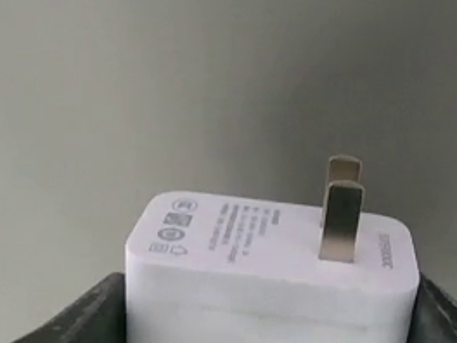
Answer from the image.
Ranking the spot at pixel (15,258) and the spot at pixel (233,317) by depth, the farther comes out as the spot at pixel (15,258).
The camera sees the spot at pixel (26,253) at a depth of 24.8 cm.
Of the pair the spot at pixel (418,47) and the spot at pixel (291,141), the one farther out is the spot at pixel (291,141).
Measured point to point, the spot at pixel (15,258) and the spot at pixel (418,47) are 17.3 cm apart.
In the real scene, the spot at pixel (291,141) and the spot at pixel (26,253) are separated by 12.5 cm, point to point.
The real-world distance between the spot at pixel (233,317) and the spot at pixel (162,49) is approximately 8.3 cm.
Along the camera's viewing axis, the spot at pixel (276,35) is 15.7 cm out.
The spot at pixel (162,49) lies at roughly 17.8 cm from the camera.
